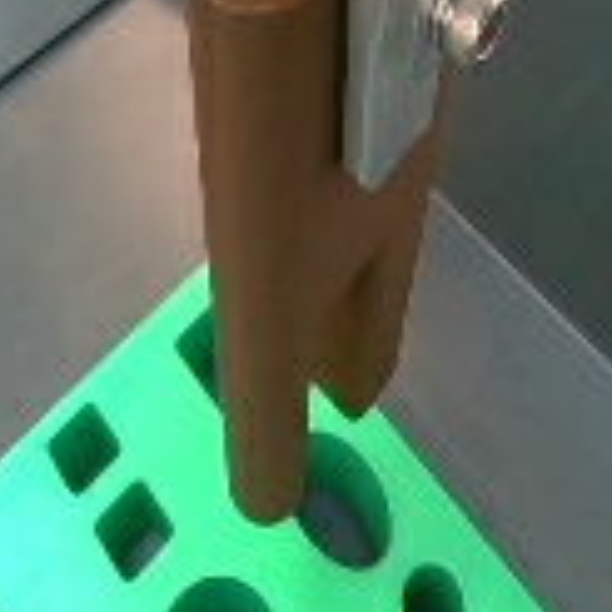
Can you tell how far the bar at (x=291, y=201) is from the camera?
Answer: About 140 mm.
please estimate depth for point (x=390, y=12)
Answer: 115 mm, roughly.
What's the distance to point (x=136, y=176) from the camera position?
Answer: Somewhere near 491 mm.
